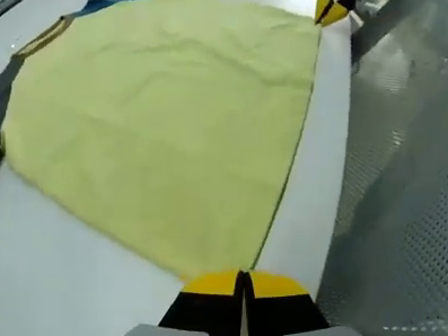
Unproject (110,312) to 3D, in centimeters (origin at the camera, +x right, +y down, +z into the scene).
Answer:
(-6.8, 8.3, 10.9)

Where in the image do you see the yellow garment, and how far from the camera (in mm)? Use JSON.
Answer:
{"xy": [160, 119], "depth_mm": 178}

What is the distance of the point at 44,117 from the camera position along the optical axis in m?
0.18

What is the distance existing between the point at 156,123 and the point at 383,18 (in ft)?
1.12

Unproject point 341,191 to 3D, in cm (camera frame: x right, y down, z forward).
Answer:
(8.6, 1.8, 16.1)

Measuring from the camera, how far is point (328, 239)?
0.447 ft

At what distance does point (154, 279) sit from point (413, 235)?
5.80 inches

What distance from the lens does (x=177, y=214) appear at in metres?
0.14

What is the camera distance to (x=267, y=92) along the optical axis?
0.20m

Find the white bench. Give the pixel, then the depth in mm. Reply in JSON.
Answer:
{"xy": [71, 276], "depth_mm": 117}

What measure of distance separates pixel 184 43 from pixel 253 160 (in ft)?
0.53

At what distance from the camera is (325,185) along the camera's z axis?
156mm

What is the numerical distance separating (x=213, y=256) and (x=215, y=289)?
0.04 m

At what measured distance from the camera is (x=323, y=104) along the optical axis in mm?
197

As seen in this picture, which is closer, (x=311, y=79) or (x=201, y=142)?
(x=201, y=142)

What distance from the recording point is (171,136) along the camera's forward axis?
0.556 feet

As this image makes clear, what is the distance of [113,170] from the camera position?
0.15 meters

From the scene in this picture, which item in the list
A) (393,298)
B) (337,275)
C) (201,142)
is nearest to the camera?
(393,298)

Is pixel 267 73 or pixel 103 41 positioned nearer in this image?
pixel 267 73
